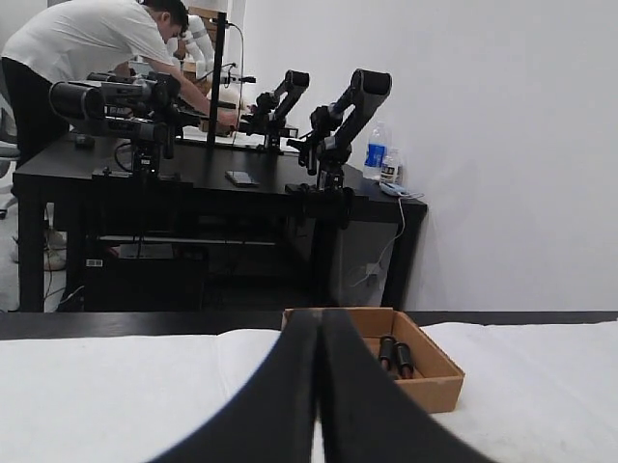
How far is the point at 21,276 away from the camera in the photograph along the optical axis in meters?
1.241

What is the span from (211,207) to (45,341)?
32.99 inches

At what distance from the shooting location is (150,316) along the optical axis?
596 millimetres

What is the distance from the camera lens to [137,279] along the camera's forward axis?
66.55 inches

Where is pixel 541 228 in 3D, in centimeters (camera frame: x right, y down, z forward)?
(51.0, 3.8, 105.8)

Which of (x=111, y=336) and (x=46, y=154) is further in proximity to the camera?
(x=46, y=154)

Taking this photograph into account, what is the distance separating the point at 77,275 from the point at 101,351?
57.61 inches

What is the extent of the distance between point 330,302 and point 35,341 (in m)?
1.731

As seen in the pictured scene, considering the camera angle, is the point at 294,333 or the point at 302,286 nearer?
the point at 294,333

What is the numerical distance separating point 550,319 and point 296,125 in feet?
7.181

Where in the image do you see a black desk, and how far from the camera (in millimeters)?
(194,177), 1424 millimeters

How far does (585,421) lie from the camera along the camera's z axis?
510mm

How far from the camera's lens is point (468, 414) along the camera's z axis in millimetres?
493

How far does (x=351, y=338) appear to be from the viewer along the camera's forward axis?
0.099m

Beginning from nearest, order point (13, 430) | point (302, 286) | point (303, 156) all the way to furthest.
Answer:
point (13, 430) < point (303, 156) < point (302, 286)

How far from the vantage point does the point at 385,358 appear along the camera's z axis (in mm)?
548

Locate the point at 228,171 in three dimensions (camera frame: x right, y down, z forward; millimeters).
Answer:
(-262, -128, 1535)

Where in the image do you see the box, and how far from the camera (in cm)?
(430, 385), 45.6 cm

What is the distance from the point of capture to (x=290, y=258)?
263.0cm
